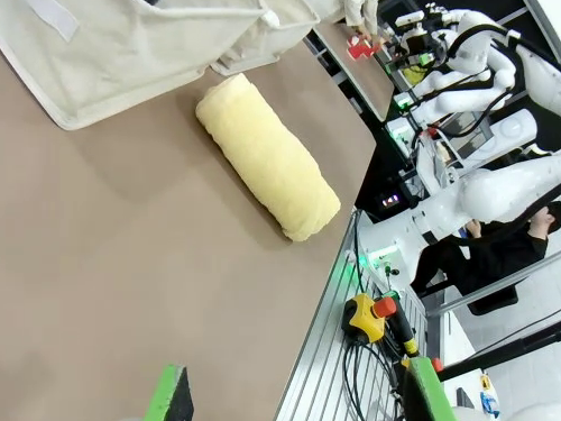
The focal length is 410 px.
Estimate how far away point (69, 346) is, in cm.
24.3
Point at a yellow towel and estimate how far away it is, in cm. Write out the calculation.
Position in the image: (274, 164)
Edge pixels: (215, 86), (321, 226)
Span in the image = sqrt((321 - 215)**2 + (226 - 86)**2) = 176 px
True span ~ 20.8 cm
Depth = focal length * true span / span in the image = 410 * 20.8 / 176 = 48.5 cm
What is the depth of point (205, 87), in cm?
51.4
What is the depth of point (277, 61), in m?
0.773
